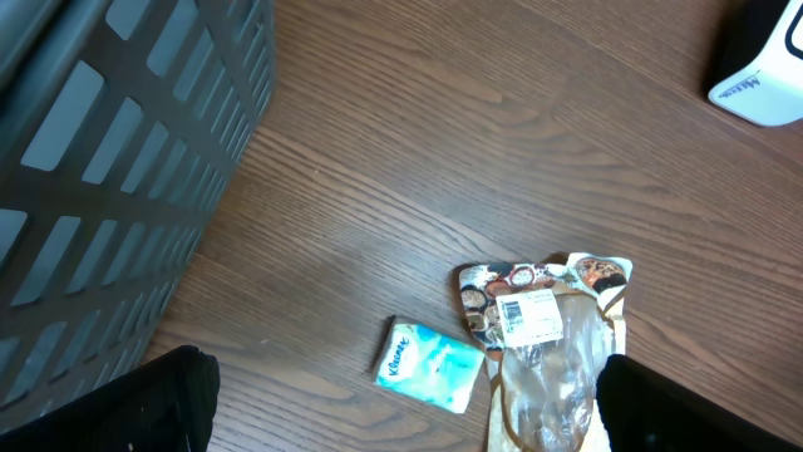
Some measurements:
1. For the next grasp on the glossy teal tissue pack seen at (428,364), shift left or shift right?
right
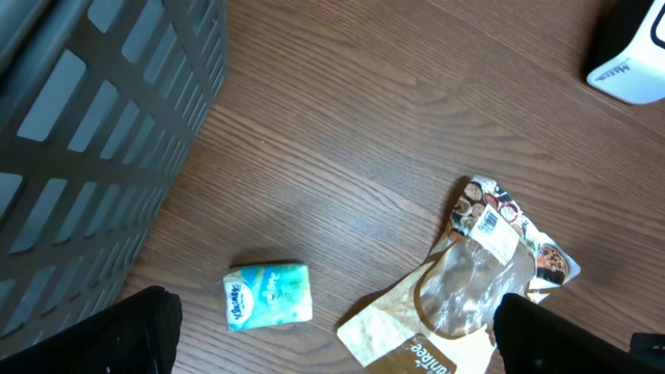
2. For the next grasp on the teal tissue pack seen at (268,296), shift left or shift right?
left
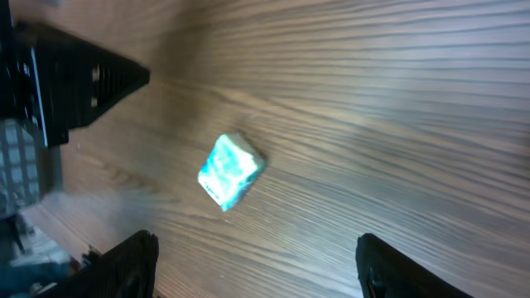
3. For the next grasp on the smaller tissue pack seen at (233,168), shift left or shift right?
left
